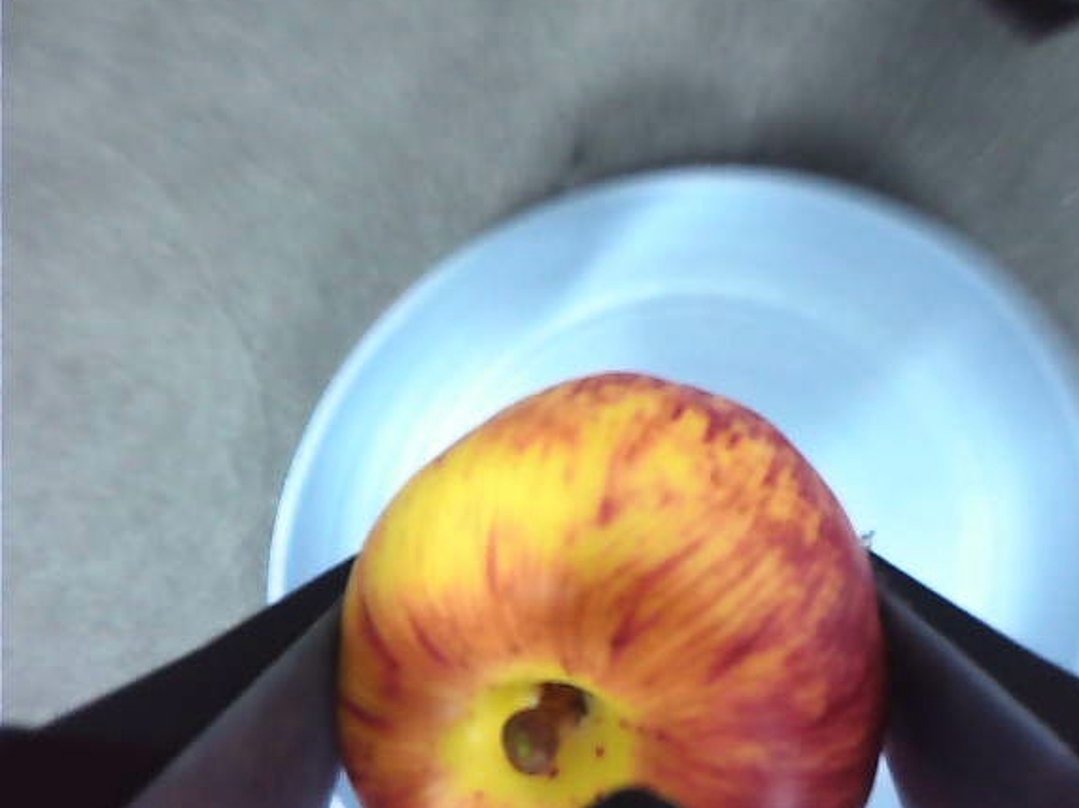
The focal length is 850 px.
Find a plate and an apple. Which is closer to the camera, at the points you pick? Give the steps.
Plate: pixel (790, 295), depth ≈ 21.2 cm
Apple: pixel (615, 597), depth ≈ 8.5 cm
Compare the depths: 8.5 < 21.2
Closer: apple
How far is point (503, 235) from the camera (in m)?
0.181
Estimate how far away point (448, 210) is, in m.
0.202
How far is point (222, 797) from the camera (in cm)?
8.4
